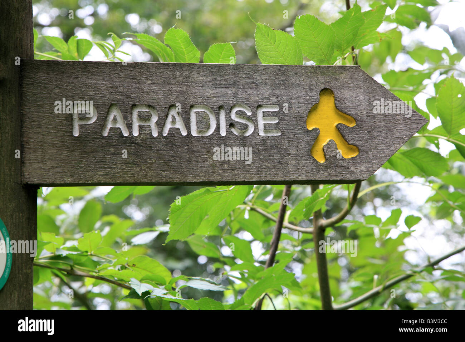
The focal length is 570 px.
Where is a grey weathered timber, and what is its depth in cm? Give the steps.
Pixel: (189, 149)
Edge pixels: (24, 124), (423, 124)
Span in the image = 423 - 24 = 399 px
Real span ≈ 46.0 cm
Distance from the camera = focal length * real span / span in the image = 570 * 46.0 / 399 = 65.7 cm
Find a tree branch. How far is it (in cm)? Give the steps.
Pixel: (276, 234)
Edge pixels: (258, 309), (288, 184)
Span in the image = sqrt((288 - 258)^2 + (309 - 184)^2) = 129 px
Real span ≈ 20.3 cm
Distance from the camera = focal length * real span / span in the image = 570 * 20.3 / 129 = 89.7 cm
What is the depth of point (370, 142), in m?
0.68
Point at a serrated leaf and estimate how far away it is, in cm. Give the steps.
Pixel: (202, 208)
Edge pixels: (170, 227), (250, 186)
Span in the image = sqrt((250 - 170)^2 + (227 - 186)^2) = 90 px
Real span ≈ 11.6 cm
Distance from the camera = focal length * real span / span in the image = 570 * 11.6 / 90 = 73.5 cm
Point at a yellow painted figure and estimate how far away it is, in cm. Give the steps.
Pixel: (328, 126)
Edge pixels: (321, 91), (342, 156)
Span in the image = sqrt((342 - 321)^2 + (156 - 91)^2) = 68 px
Real span ≈ 8.1 cm
Distance from the camera = focal length * real span / span in the image = 570 * 8.1 / 68 = 67.9 cm
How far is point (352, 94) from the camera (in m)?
0.69
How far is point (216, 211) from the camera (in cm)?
74.0
